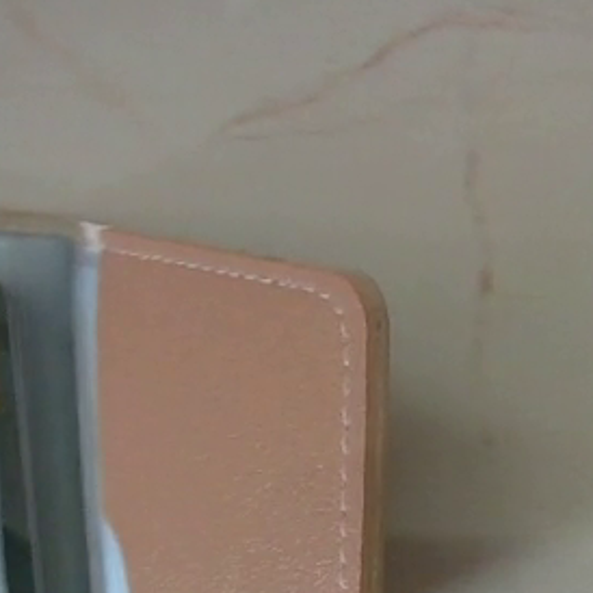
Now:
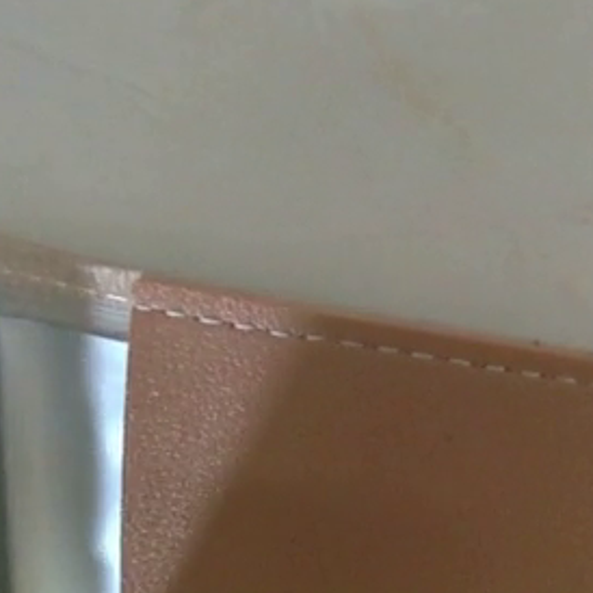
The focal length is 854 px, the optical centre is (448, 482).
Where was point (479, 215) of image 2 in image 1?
[158, 158]
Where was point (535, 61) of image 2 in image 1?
[159, 58]
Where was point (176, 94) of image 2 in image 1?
out of view
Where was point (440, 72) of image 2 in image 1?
[114, 81]
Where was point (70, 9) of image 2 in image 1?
out of view
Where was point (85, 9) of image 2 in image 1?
out of view
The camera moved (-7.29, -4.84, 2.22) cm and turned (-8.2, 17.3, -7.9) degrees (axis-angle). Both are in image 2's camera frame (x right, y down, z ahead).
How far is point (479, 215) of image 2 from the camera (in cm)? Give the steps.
In image 1: (158, 158)
Lens distortion: small
Corrected for the turn = (158, 158) rotated by (8.2, -17.3, 7.9) degrees = (-139, -131)
Parallax in x = -139 - 479 = -618 px
Pixels from centre = -139 - 448 = -587 px
Depth = (focal length * move right - pixels from centre * move ahead) / parallax = (854 * (-7.29) - (-587) * 2.22) / (-618) = (-6225.66 - (-1303.14)) / (-618) = -4922.52 / (-618) = 8.0 cm
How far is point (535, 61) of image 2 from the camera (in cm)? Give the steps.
In image 1: (159, 58)
Lens distortion: small
Corrected for the turn = (159, 58) rotated by (8.2, -17.3, 7.9) degrees = (-128, -267)
Parallax in x = -128 - 535 = -663 px
Pixels from centre = -128 - 448 = -576 px
Depth = (focal length * move right - pixels from centre * move ahead) / parallax = (854 * (-7.29) - (-576) * 2.22) / (-663) = (-6225.66 - (-1278.72)) / (-663) = -4946.94 / (-663) = 7.5 cm
